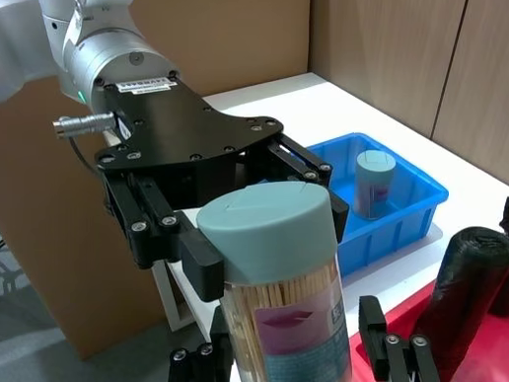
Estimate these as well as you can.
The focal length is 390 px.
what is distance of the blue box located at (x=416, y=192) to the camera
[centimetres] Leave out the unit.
50.5
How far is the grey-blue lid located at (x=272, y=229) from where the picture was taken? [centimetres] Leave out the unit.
12.3
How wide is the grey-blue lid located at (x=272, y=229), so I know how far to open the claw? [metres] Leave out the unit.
0.042
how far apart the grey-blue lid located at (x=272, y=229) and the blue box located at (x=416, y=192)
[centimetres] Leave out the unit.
41.9
